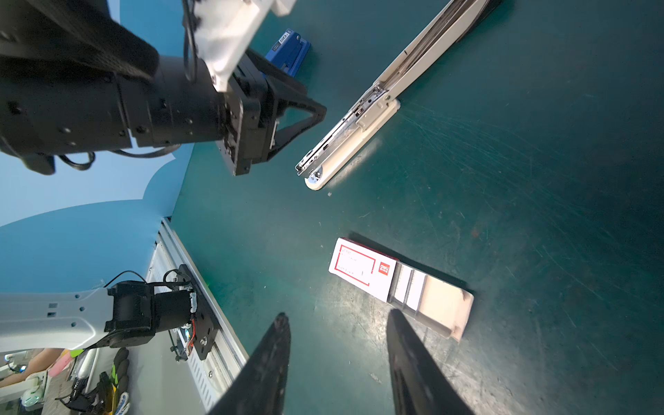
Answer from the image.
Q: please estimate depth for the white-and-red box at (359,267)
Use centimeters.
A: The white-and-red box at (359,267) sits about 24.3 centimeters away.
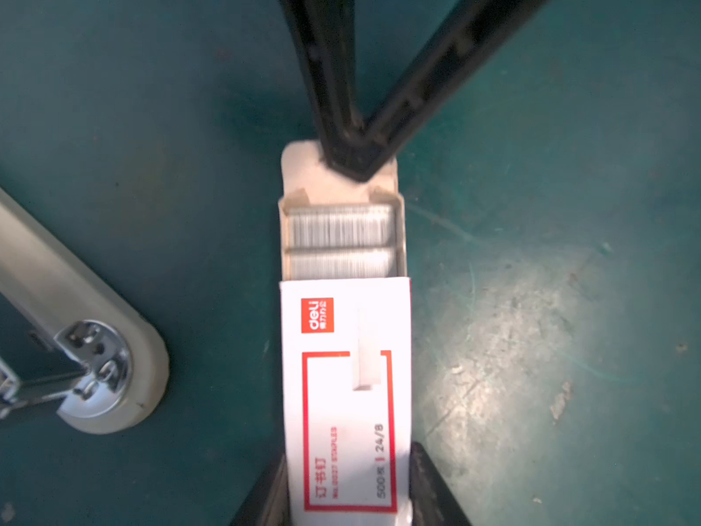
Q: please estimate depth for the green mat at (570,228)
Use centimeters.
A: The green mat at (570,228) sits about 9.9 centimeters away.
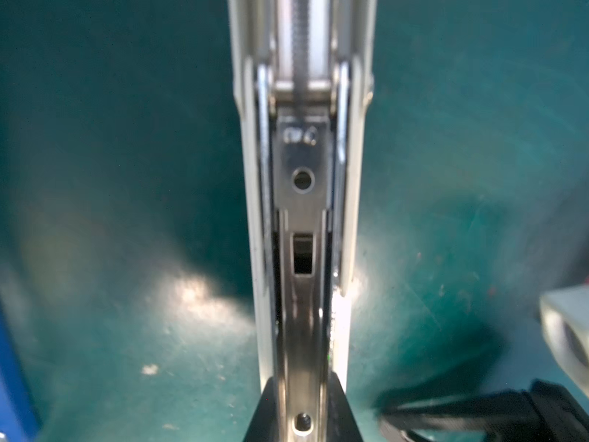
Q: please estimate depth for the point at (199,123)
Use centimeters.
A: The point at (199,123) sits about 7.6 centimeters away.
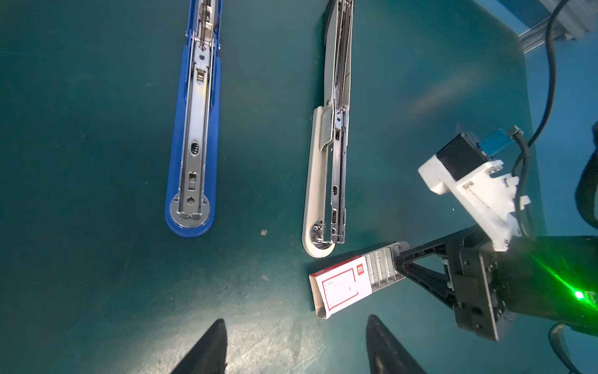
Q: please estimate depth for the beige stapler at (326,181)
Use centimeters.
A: The beige stapler at (326,181) sits about 21.6 centimeters away.
